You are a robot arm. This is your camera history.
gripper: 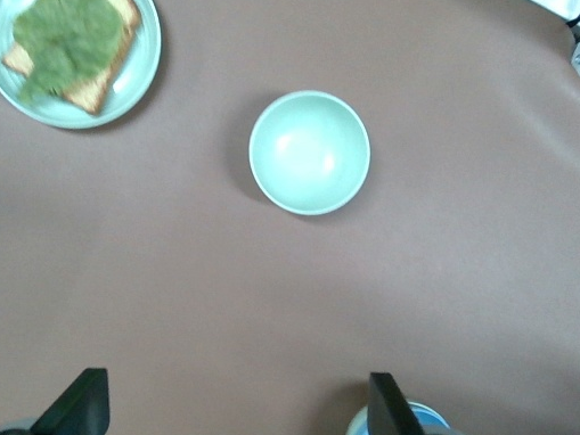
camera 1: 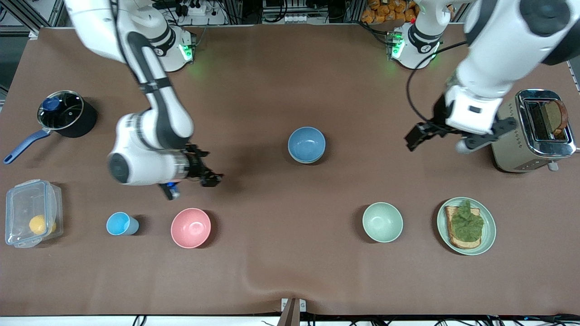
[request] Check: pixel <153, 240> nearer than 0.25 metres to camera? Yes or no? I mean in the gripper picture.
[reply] no
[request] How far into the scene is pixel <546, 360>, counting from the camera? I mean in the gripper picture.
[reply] 0.601 metres
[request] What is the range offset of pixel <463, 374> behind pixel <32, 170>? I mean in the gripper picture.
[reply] 0.079 metres
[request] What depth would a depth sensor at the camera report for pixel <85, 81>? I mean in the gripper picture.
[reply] 0.483 metres
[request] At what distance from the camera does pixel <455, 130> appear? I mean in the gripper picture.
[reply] 0.571 metres
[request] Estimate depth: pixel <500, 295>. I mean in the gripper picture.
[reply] 0.589 metres
